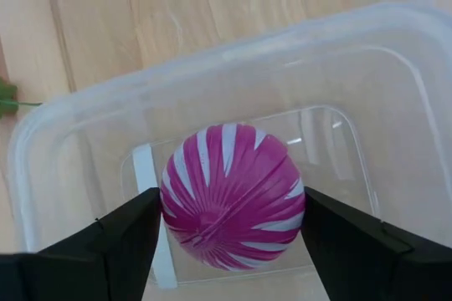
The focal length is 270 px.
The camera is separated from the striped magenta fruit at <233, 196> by 9 cm.
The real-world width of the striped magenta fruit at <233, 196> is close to 5 cm.
